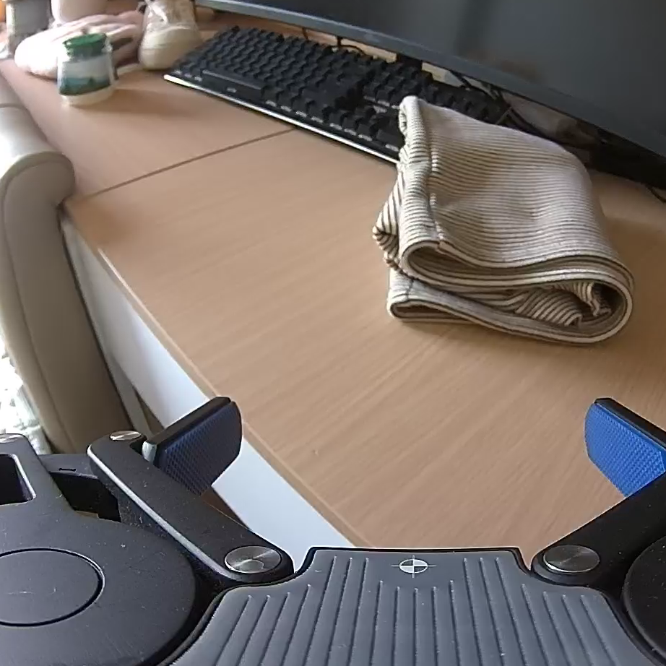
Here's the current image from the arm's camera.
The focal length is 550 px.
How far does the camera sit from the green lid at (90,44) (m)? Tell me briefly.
In camera coordinates, the green lid at (90,44) has a depth of 0.553 m.

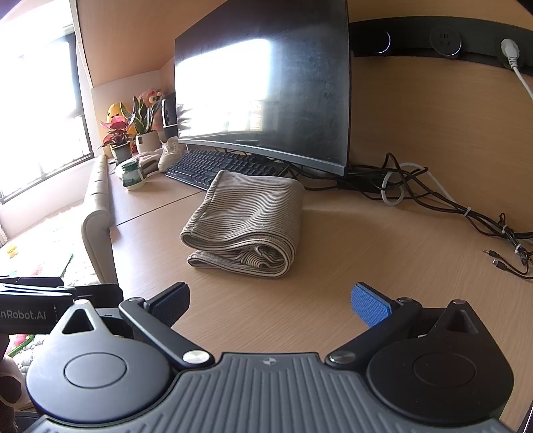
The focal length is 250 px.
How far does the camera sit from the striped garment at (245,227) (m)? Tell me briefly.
In camera coordinates, the striped garment at (245,227) has a depth of 0.308 m.

